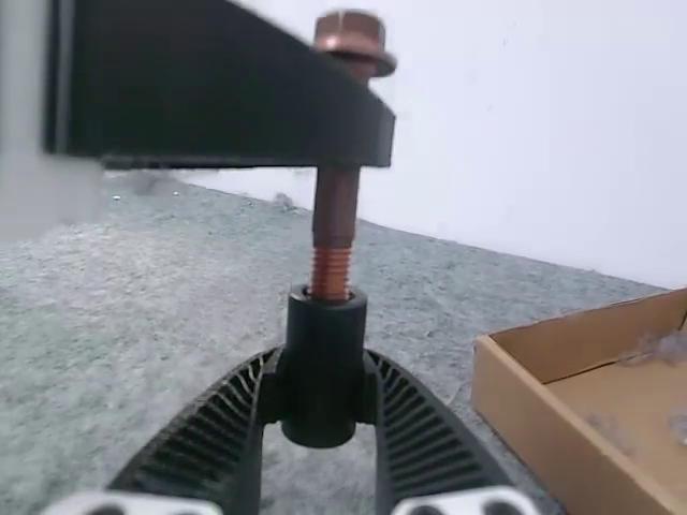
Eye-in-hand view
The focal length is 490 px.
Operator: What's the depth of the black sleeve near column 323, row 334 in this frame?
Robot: Looks like 0.111 m.
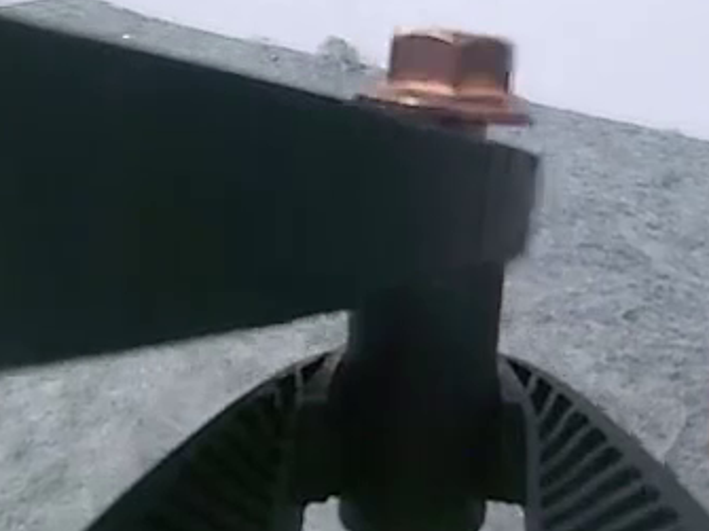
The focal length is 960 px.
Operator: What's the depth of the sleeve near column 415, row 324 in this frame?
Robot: Looks like 0.116 m.
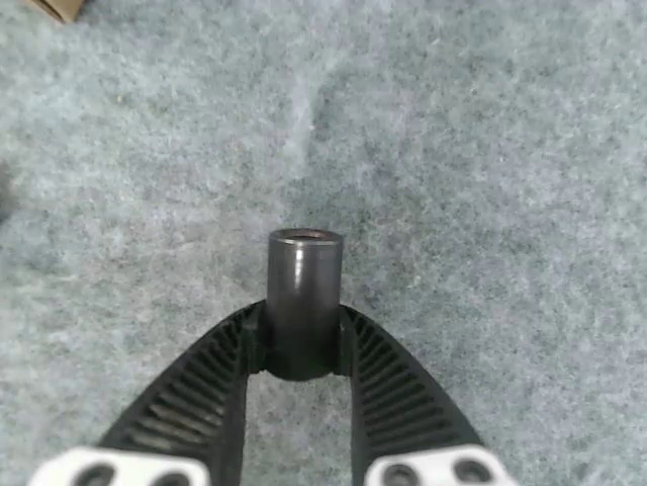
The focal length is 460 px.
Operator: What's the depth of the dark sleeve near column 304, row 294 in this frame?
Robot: Looks like 0.114 m.
